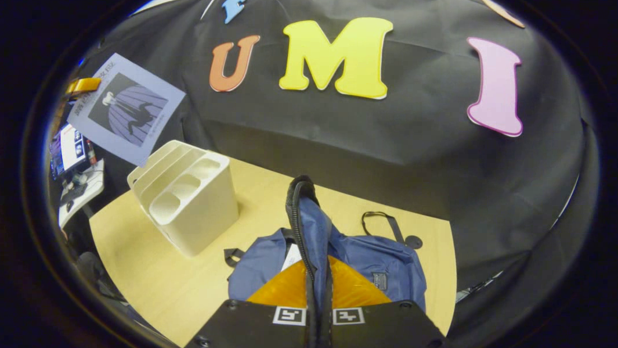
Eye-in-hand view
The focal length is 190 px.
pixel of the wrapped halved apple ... Wrapped halved apple not visible
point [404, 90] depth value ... 41.0 cm
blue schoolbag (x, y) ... [378, 265]
